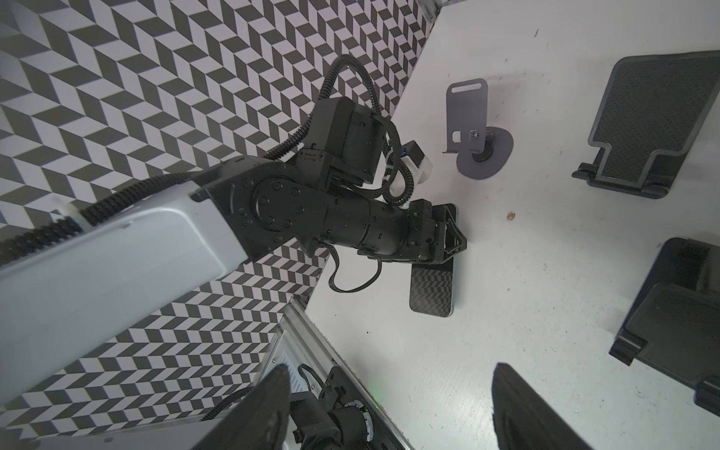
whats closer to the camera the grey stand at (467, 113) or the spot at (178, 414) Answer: The grey stand at (467, 113)
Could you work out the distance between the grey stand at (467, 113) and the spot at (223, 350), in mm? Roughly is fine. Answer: 622 millimeters
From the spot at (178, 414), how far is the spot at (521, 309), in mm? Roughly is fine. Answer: 687 millimeters
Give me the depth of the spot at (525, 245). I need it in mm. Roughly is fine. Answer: 317 millimeters
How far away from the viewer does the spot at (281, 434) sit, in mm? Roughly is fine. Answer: 86 millimeters
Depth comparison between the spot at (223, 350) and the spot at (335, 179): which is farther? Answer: The spot at (223, 350)
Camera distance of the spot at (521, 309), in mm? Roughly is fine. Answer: 304 millimeters
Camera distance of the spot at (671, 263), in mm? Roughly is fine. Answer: 231 millimeters
